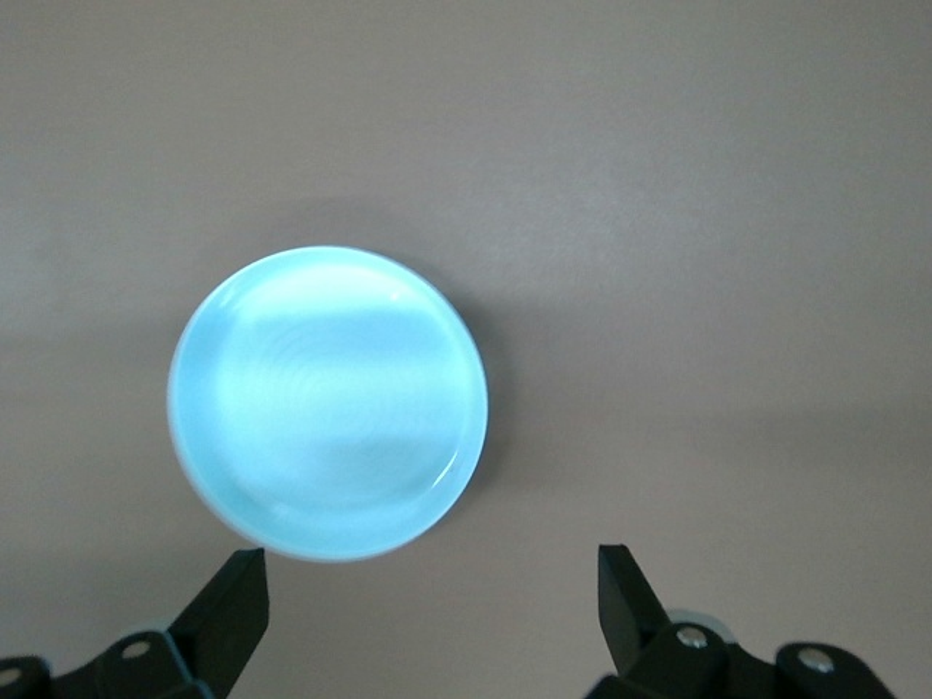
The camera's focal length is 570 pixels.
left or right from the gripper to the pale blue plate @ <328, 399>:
Left.
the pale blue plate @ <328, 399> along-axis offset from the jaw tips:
18.3 centimeters.
